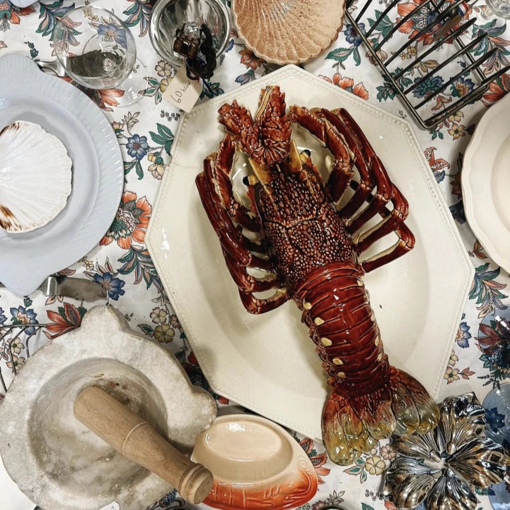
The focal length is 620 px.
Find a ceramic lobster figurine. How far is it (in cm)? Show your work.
Location: (318, 257)
Endpoints: (262, 91), (384, 436)
Span in the image = √((384 - 262)² + (436 - 91)²) = 366 px
Real span ≈ 39.1 cm
Distance = focal length · real span / span in the image = 620 · 39.1 / 366 = 66.2 cm
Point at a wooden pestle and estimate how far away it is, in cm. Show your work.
Location: (142, 443)
Endpoints: (77, 396), (208, 493)
Span in the image = √((208 - 77)² + (493 - 396)²) = 163 px
Real span ≈ 15.1 cm
Distance = focal length · real span / span in the image = 620 · 15.1 / 163 = 57.4 cm
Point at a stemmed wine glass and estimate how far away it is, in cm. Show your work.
Location: (99, 52)
Endpoints: (64, 16), (141, 96)
Span in the image = √((141 - 64)² + (96 - 16)²) = 111 px
Real span ≈ 11.7 cm
Distance = focal length · real span / span in the image = 620 · 11.7 / 111 = 65.4 cm
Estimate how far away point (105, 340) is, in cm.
60.2
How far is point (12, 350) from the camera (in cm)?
70.1
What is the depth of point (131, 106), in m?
0.688
